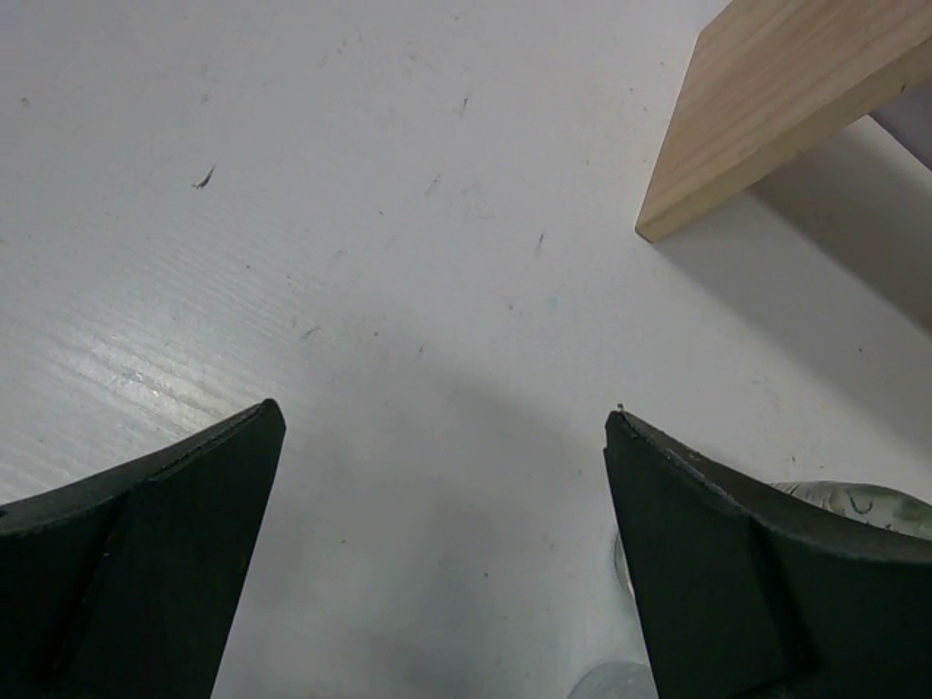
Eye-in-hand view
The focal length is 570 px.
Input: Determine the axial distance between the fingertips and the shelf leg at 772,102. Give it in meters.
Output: It's 0.186 m.
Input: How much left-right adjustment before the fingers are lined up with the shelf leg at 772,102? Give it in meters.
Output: Something like 0.152 m right.
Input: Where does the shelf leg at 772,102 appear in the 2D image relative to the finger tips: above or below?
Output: The shelf leg at 772,102 appears above the finger tips in the 2D image.
